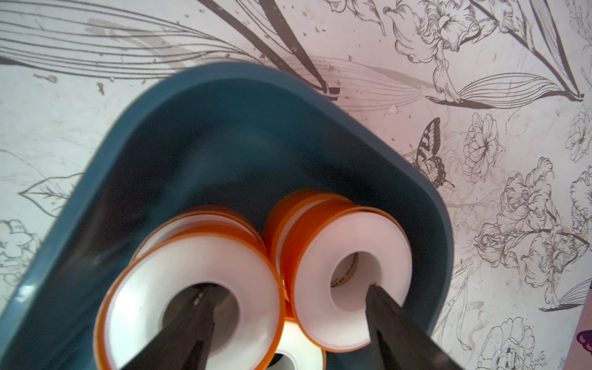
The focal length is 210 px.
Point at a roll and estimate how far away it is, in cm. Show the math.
Pixel: (346, 251)
Opposite edges: (297, 321), (390, 216)
Apparent size = sqrt((390 - 297)^2 + (321 - 216)^2) = 140 px
Actual size: about 6.8 cm
Distance from the camera = focal length * actual size / apparent size = 210 * 6.8 / 140 = 10.2 cm
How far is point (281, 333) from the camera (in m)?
0.097
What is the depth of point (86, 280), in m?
0.085
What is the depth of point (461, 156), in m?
0.201
